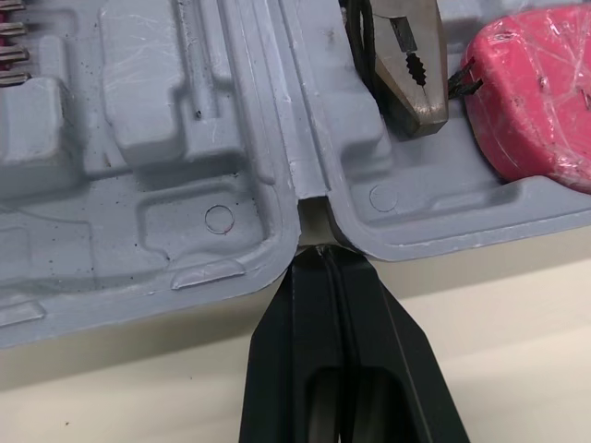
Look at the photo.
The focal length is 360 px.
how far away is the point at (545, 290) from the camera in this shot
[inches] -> 4.1in.
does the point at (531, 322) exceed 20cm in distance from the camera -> No.
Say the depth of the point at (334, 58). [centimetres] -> 9.9cm.
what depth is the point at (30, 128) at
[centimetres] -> 8.5cm.
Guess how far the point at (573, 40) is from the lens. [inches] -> 3.9in.
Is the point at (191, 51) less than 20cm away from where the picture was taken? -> Yes.
